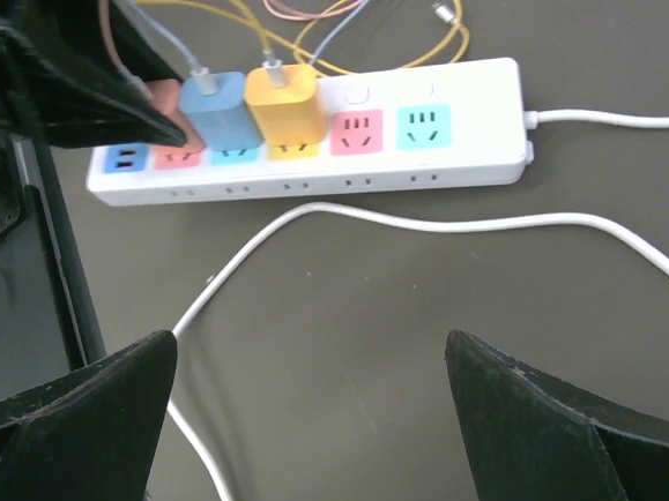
A card covers exactly one half of the image, right or left. Which half must it be if the white power strip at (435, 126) is showing? left
To tap the white power strip on the edge farthest from the gripper, which edge should the gripper aim for, right or left as seen by the camera? right
